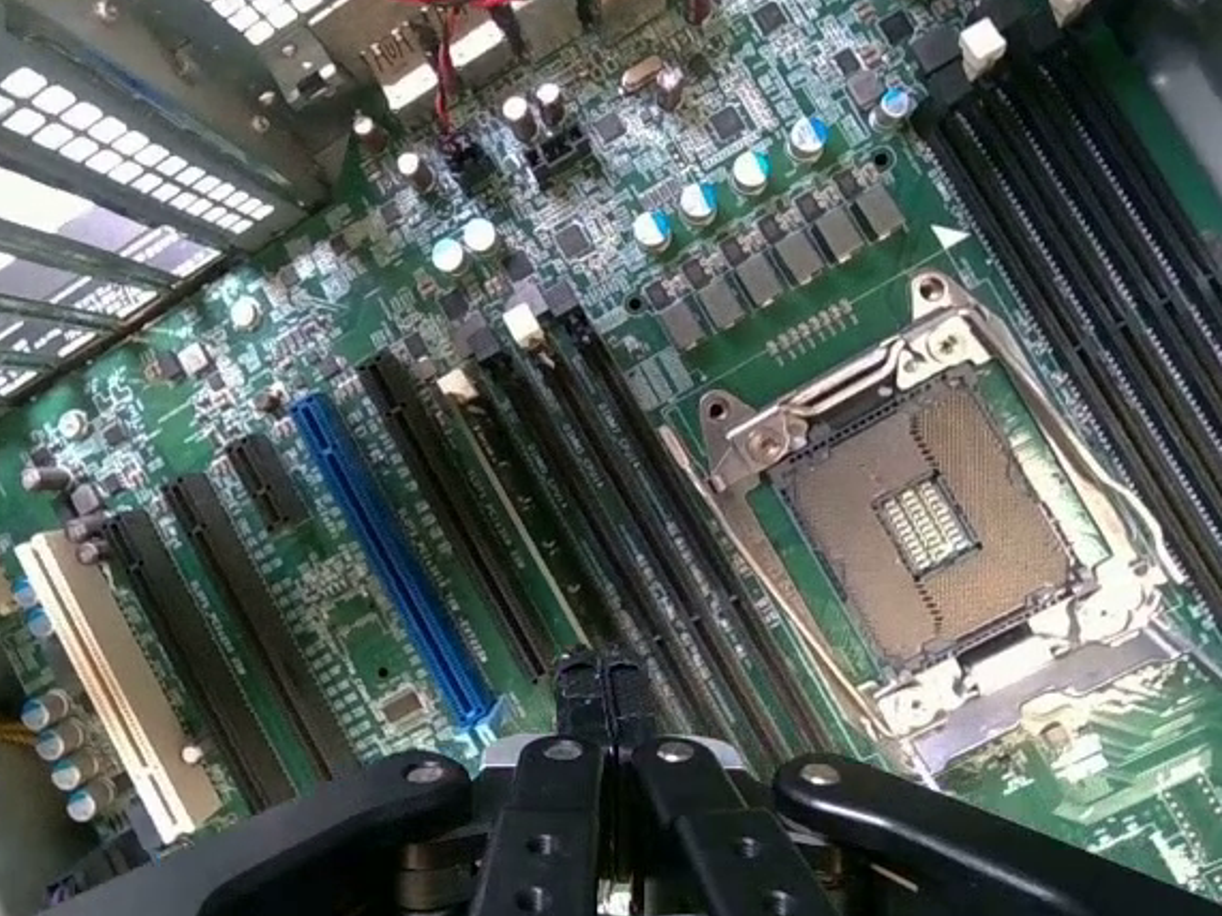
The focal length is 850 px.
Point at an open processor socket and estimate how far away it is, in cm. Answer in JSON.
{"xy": [912, 504], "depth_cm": 19.7}
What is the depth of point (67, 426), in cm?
23.0
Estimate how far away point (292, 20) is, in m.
0.178
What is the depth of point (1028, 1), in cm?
19.2
